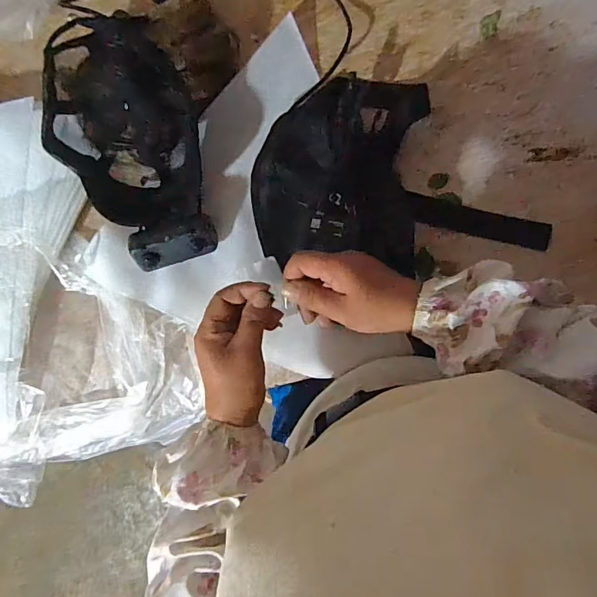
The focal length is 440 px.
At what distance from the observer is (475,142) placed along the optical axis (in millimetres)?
529

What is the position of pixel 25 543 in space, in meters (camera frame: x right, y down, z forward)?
(-0.936, 0.838, 1.515)

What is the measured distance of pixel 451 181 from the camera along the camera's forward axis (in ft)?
1.781

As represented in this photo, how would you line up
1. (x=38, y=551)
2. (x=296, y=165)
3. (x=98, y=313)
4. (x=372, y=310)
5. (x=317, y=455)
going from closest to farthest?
(x=317, y=455) < (x=372, y=310) < (x=296, y=165) < (x=98, y=313) < (x=38, y=551)

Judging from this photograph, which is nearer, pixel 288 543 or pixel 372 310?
pixel 288 543

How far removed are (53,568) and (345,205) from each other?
5.564ft

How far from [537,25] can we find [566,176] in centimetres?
19.1

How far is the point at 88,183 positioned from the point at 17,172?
0.406 feet

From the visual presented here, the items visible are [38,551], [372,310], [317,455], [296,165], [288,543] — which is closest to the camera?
[288,543]

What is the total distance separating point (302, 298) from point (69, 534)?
5.344 feet

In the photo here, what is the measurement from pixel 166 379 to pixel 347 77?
1.387ft

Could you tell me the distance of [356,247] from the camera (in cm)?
53.8

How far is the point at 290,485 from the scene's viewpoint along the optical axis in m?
0.312

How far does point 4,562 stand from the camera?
1501 millimetres

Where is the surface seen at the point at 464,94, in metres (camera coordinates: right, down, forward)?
(0.201, -0.248, 0.536)

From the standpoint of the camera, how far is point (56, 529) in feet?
5.034

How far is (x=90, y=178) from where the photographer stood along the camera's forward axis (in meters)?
0.522

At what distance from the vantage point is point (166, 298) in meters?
0.561

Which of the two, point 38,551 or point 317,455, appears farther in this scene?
point 38,551

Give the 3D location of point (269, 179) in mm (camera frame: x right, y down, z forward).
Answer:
(-36, -144, 536)

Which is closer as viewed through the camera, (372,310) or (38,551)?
(372,310)

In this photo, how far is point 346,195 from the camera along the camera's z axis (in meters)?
0.534

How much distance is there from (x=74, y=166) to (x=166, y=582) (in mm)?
444
